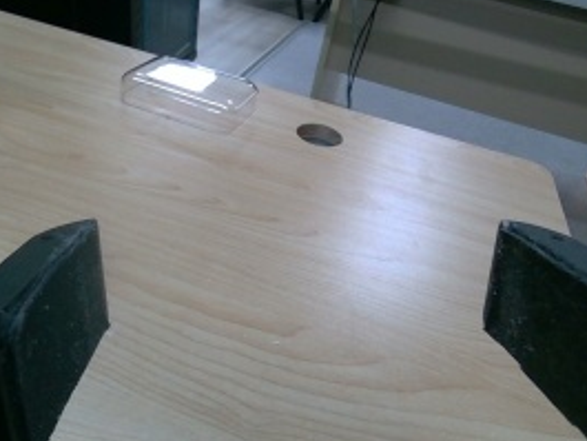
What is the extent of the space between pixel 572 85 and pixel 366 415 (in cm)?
143.4

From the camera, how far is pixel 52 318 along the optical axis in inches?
2.79

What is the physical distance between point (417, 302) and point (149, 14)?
5.699 ft

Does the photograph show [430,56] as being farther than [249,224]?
Yes

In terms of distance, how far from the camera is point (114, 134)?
43.4 cm

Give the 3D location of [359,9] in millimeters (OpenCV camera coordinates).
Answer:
(191, -612, 1422)

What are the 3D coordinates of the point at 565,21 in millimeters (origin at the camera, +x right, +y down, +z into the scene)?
(715, -524, 1307)

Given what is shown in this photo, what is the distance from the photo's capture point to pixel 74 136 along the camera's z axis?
1.378 feet

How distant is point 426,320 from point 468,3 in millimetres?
1273

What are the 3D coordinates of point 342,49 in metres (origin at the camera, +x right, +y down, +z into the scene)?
(0.147, -0.523, 1.498)

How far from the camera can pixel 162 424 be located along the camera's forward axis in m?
0.229

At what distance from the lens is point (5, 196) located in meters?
0.342

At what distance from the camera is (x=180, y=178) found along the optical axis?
398 millimetres

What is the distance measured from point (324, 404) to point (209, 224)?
0.523 feet

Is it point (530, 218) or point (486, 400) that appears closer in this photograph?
point (486, 400)

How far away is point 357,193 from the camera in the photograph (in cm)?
42.6

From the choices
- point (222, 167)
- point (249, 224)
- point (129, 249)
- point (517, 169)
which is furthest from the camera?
point (517, 169)

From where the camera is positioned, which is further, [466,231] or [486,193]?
[486,193]

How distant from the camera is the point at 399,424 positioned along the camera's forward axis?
253 mm

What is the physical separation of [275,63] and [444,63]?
1.295 m

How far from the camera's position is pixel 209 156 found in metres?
0.433

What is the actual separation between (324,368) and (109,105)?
35.2cm

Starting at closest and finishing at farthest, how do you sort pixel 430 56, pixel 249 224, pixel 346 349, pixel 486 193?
pixel 346 349 < pixel 249 224 < pixel 486 193 < pixel 430 56
